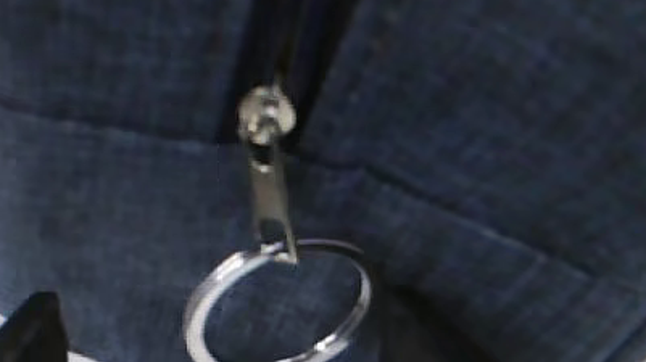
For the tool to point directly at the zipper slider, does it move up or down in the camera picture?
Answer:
As shown by the wrist cam, the gripper reaches the zipper slider in aim by moving up.
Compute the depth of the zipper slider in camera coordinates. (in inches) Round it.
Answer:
The zipper slider sits 4 in from the camera.
